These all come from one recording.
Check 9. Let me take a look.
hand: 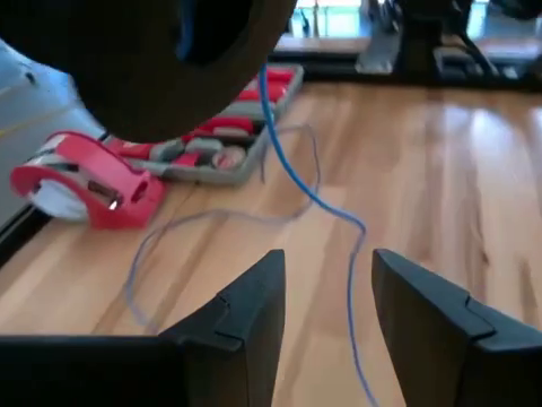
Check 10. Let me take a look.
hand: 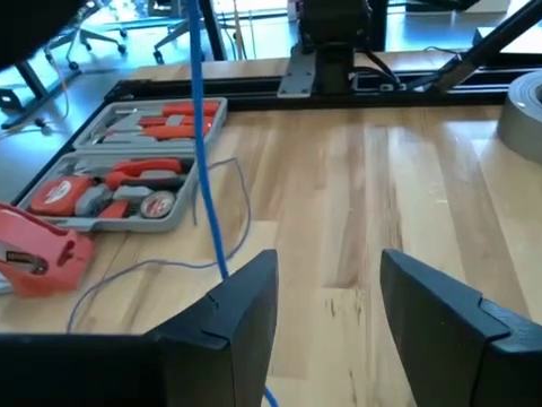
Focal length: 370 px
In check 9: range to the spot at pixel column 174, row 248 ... 35.8 centimeters
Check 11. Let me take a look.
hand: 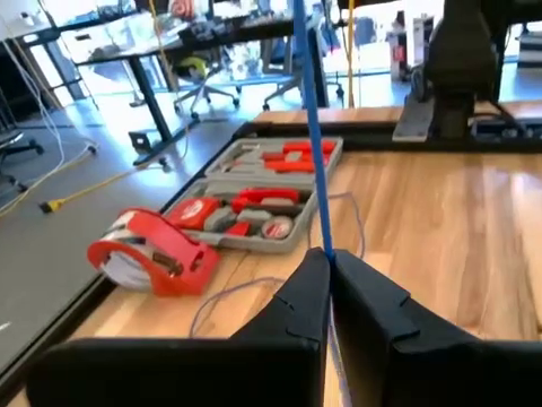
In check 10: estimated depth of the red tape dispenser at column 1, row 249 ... 33.9 centimeters
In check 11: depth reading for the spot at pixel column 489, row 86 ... 46.7 centimeters
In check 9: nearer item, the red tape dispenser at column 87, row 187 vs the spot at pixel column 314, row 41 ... the red tape dispenser at column 87, row 187
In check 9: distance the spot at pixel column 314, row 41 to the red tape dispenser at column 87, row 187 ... 46.8 centimeters
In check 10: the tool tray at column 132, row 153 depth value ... 49.4 centimeters
